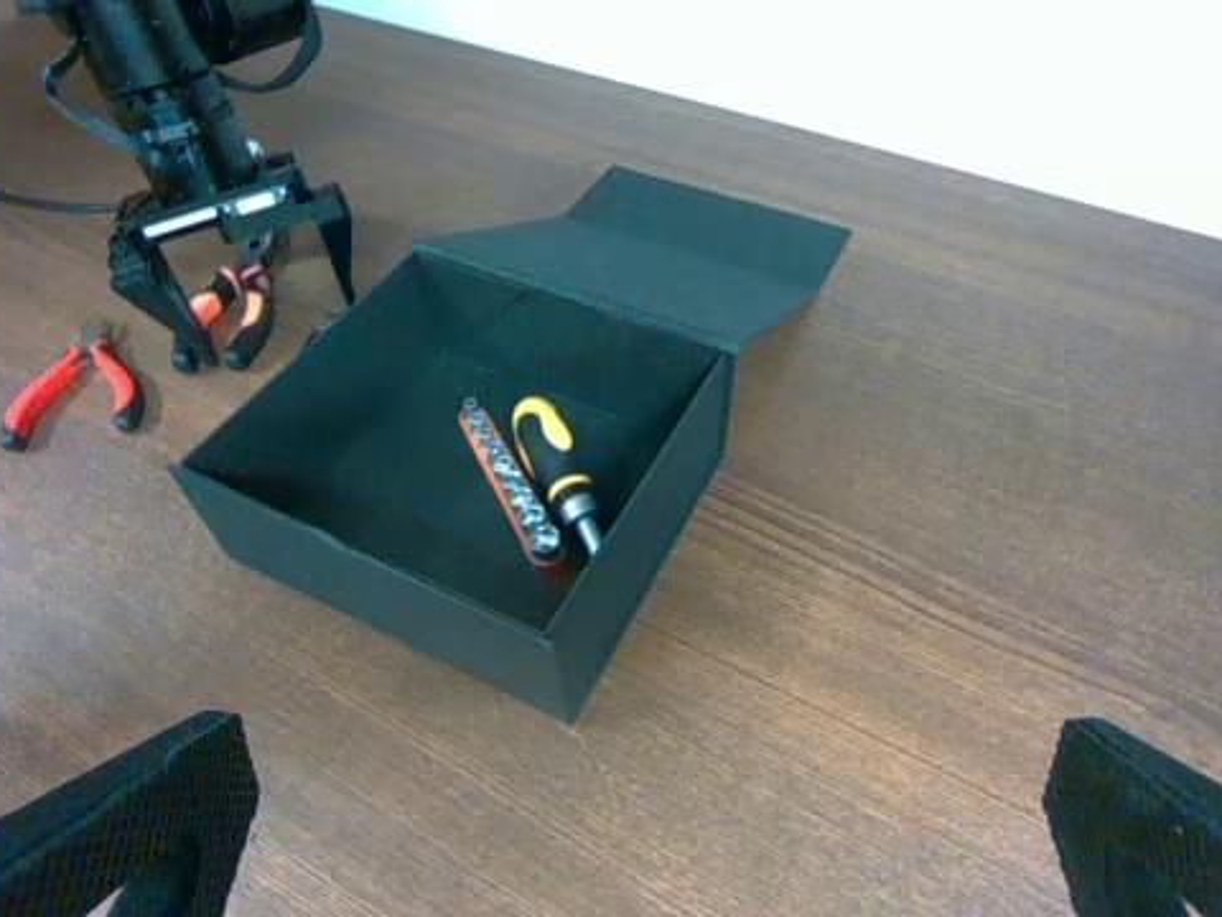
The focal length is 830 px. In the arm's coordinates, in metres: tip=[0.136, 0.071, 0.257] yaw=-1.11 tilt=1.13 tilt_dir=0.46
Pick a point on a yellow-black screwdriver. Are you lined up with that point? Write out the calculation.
Yellow-black screwdriver: pixel (540, 431)
Where the gripper would land if lowered straight down: below the image
Gap right in the image ≈ -0.060 m
Gap up in the image ≈ 0.264 m
Image right, in the arm's axes = (cos(yaw), sin(yaw)) = (cos(-1.11), sin(-1.11)) = (0.445, -0.896)
Image up, in the arm's axes = (-sin(yaw), cos(yaw)) = (0.896, 0.445)
Move = gap right · image right + gap up · image up = -0.060 · (0.445, -0.896) + 0.264 · (0.896, 0.445) = (0.210, 0.171) m
Target = tip + move = (0.136, 0.071) + (0.210, 0.171) = (0.346, 0.242) m
Distance to move = √(0.210² + 0.171²) = 0.271 m
Lined up (within 0.02 m)? 0.271 ≥ 0.02, so no
